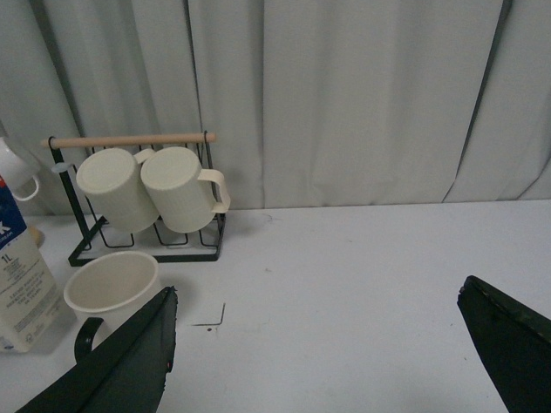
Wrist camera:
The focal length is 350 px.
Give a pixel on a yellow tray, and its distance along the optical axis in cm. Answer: Not in view
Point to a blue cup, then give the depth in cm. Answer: Blue cup not visible
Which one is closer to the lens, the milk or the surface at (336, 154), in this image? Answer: milk
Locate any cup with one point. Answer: (111, 284)
